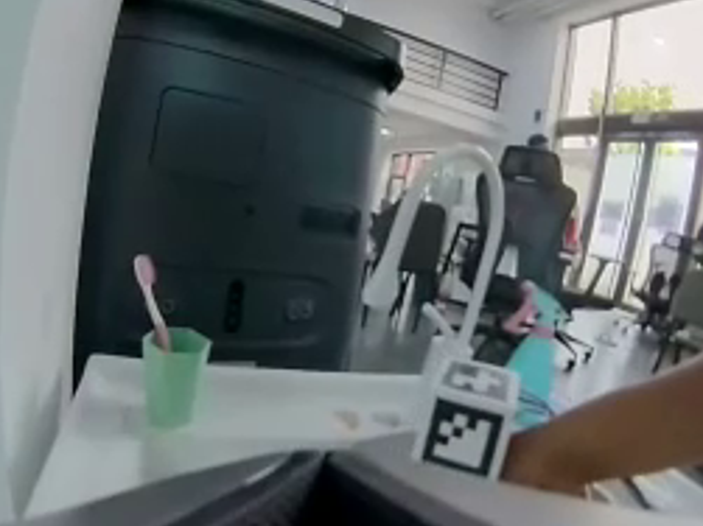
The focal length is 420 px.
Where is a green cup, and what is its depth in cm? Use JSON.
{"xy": [175, 376], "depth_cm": 41.0}
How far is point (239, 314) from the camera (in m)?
0.670
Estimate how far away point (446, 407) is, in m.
0.288
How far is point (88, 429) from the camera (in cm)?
36.5
